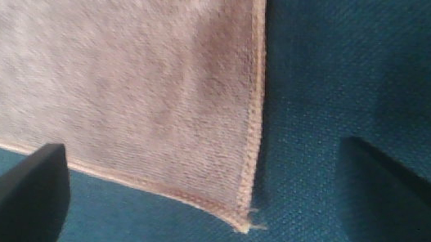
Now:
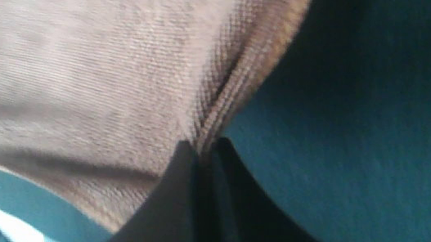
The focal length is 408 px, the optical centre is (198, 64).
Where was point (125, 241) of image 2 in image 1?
on the gripper
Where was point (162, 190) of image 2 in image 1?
on the gripper
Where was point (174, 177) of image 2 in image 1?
on the gripper
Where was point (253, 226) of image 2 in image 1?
on the gripper
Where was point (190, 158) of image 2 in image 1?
on the gripper
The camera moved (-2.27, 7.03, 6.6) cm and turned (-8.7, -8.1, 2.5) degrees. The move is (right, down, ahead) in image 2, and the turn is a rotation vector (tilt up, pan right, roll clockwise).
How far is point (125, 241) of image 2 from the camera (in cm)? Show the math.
Match in image 1: it moves with the camera, so can't triangulate
Depth ≈ 7.0 cm
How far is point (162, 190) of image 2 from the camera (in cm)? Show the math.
Match in image 1: it moves with the camera, so can't triangulate
Depth ≈ 8.8 cm
